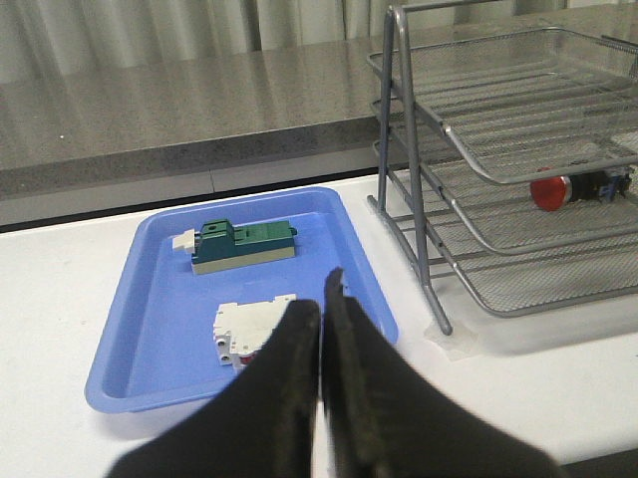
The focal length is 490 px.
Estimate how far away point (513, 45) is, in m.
0.648
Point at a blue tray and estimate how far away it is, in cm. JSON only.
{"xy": [156, 356], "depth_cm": 46.2}
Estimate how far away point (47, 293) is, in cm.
57.5
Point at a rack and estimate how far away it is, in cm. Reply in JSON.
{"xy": [488, 115], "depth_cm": 49.4}
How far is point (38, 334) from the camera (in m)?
0.514
